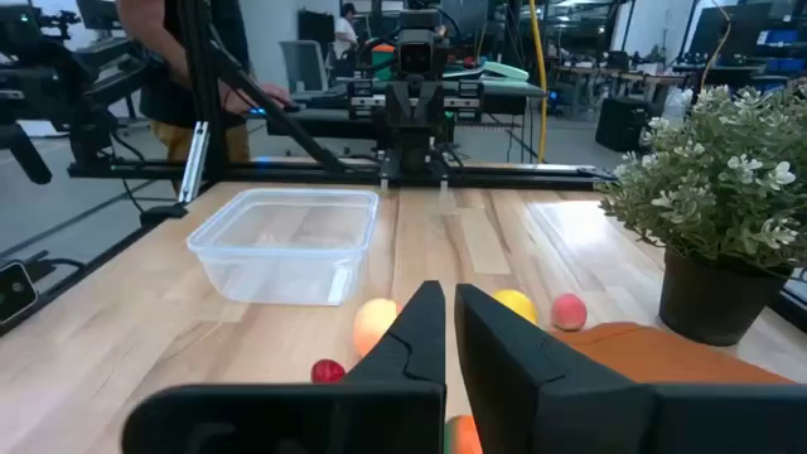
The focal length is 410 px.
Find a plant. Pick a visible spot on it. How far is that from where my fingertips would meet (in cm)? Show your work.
Where the fingertips would meet: at (442, 301), depth ≈ 10.9 cm
Plant: at (710, 196), depth ≈ 29.5 cm
Forward = object depth - fingertip depth = 29.5 - 10.9 = 18.6 cm
Right of the fingertips ≈ 21.3 cm
Down from the fingertips ≈ -4.4 cm
Total distance = √(forward² + right² + down²) = √(18.6² + 21.3² + (-4.4)²) = 28.6 cm
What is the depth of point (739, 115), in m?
0.290
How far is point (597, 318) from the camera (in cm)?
39.8
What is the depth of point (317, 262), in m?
0.358
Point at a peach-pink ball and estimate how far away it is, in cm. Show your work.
Location: (570, 313)
Opposite edges: (551, 312), (586, 312)
Apparent span = 586 - 551 = 35 px
Physical span ≈ 3.1 cm
Depth = focal length × physical span / apparent span = 410 × 3.1 / 35 = 36.3 cm
